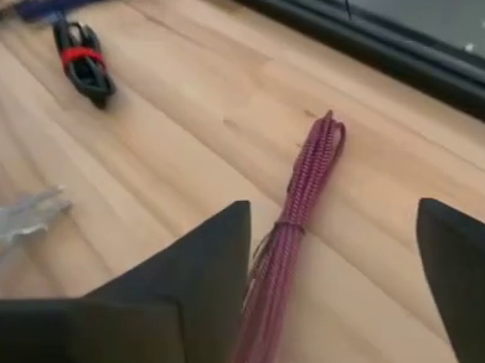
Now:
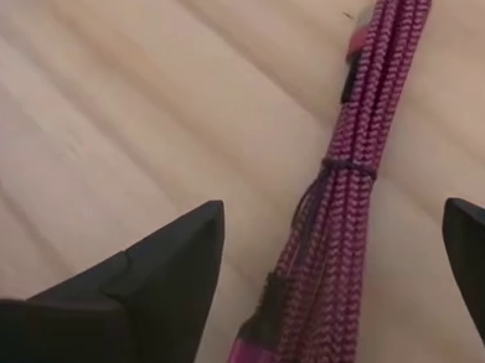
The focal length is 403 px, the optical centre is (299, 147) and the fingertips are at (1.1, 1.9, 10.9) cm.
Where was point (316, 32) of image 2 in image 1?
[280, 155]
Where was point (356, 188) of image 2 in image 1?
[291, 236]
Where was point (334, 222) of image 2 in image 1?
[277, 255]
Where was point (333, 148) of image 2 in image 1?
[281, 216]
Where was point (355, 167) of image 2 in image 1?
[291, 225]
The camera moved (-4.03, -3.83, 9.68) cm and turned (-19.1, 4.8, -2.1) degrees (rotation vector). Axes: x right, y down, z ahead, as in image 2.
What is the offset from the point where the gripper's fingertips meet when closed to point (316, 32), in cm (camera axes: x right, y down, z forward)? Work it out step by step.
In image 1: (280, 155)
Lens distortion: small
Corrected for the turn = (280, 155) rotated by (19.1, -4.8, 2.1) degrees = (246, 14)
Shift in x = 246 - 316 = -70 px
Pixels from centre = 246 - 299 = -53 px
Depth = (focal length · move right - pixels from centre · move ahead) / shift = (403 · (-4.03) - (-53) · 9.68) / (-70) = (-1624.09 - (-513.04)) / (-70) = -1111.05 / (-70) = 15.9 cm
Right of the camera = (x - centre x) · depth / focal length = (316 - 299) · 15.9 / 403 = 0.7 cm
Down from the camera = (y - centre y) · depth / focal length = (32 - 147) · 15.9 / 403 = -4.5 cm
Offset = (right, down, depth) - fingertips = (0.7, -4.5, 15.9) - (1.1, 1.9, 10.9) = (-0.4, -6.4, 5.0) cm
Would the fingertips close on that exact spot? no
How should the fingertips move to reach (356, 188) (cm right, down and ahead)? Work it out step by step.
In image 1: (291, 236)
Lens distortion: small
Corrected for the turn = (291, 236) rotated by (19.1, -4.8, 2.1) degrees = (256, 99)
Shift in x = 256 - 356 = -100 px
Pixels from centre = 256 - 299 = -43 px
Depth = (focal length · move right - pixels from centre · move ahead) / shift = (403 · (-4.03) - (-43) · 9.68) / (-100) = (-1624.09 - (-416.24)) / (-100) = -1207.85 / (-100) = 12.1 cm
Right of the camera = (x - centre x) · depth / focal length = (356 - 299) · 12.1 / 403 = 1.7 cm
Down from the camera = (y - centre y) · depth / focal length = (188 - 147) · 12.1 / 403 = 1.2 cm
Offset = (right, down, depth) - fingertips = (1.7, 1.2, 12.1) - (1.1, 1.9, 10.9) = (0.6, -0.7, 1.2) cm
Would the fingertips close on that exact spot? maybe
